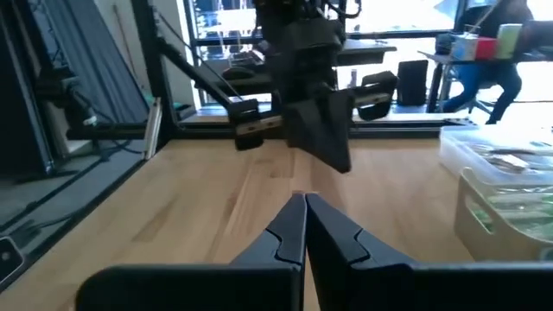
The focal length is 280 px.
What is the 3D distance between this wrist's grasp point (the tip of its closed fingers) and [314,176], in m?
0.409

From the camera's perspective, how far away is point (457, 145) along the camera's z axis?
1.542 ft

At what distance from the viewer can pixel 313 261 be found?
90mm

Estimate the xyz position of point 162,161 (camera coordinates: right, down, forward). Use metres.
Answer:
(-0.253, 0.014, 0.591)

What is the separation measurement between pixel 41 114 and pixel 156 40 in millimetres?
2328

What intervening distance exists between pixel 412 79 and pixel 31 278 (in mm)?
3260

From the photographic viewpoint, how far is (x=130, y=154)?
24.92 inches

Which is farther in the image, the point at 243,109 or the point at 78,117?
the point at 78,117

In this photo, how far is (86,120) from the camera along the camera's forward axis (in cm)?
72.0

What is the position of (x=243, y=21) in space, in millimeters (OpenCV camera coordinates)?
(-457, -1566, 3276)

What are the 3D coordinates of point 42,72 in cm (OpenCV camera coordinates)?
(-54.0, -18.7, 62.8)

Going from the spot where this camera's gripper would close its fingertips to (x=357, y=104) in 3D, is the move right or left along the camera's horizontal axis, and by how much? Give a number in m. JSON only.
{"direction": "right", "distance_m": 0.069}

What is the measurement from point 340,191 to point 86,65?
278.6cm

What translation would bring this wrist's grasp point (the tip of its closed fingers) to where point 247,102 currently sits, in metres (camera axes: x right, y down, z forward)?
(-0.045, -0.070, 0.168)

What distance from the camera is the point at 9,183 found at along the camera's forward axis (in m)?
2.148

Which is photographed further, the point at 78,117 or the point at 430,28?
the point at 430,28

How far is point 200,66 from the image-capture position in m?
0.669

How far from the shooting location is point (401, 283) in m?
0.039

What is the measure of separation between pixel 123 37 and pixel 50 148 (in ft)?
4.770

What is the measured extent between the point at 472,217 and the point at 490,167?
4.33 inches

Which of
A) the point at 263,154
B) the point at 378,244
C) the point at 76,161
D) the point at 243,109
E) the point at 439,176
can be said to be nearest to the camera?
the point at 378,244

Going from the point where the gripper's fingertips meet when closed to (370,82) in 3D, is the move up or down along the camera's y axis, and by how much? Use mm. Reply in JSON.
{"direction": "up", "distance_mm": 93}

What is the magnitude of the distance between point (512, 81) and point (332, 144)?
2811 millimetres

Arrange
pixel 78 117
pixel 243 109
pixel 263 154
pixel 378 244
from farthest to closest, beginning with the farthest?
pixel 78 117 > pixel 263 154 > pixel 243 109 > pixel 378 244

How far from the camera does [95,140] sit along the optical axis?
73.8 cm

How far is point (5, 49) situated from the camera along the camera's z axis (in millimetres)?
1986

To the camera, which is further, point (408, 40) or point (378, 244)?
point (408, 40)
